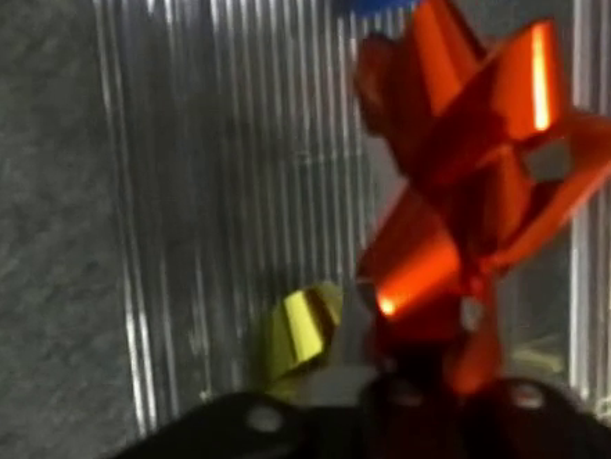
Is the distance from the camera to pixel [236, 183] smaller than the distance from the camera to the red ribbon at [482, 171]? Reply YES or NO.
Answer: NO
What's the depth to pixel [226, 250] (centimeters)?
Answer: 20.7 cm
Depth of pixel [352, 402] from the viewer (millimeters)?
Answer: 133 mm
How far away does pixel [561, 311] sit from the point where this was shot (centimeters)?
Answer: 22.8 cm
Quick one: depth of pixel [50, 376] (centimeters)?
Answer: 19.0 cm
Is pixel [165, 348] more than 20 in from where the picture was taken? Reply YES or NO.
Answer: NO
